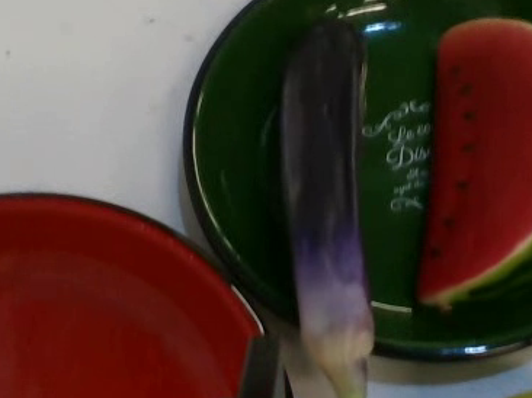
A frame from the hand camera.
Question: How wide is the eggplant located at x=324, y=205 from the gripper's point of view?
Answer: 3.0 centimetres

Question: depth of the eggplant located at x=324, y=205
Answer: 36.2 centimetres

